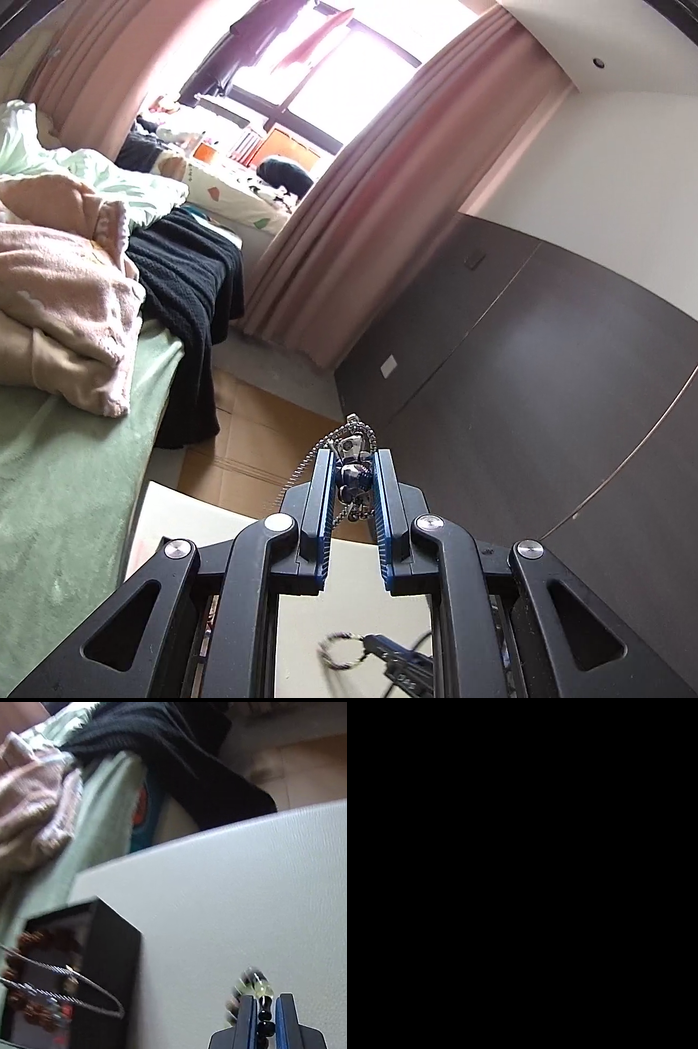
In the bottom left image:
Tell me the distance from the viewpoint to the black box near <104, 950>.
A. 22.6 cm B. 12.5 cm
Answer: A. 22.6 cm
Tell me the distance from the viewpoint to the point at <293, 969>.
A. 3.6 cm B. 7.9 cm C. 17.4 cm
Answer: C. 17.4 cm
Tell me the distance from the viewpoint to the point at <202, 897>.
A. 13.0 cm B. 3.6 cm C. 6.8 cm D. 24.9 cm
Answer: D. 24.9 cm
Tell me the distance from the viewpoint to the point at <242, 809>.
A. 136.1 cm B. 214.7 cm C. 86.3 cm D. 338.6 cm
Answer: C. 86.3 cm
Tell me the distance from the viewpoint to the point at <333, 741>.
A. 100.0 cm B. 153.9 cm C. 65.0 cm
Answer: A. 100.0 cm
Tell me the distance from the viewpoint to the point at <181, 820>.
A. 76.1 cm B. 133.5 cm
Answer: A. 76.1 cm
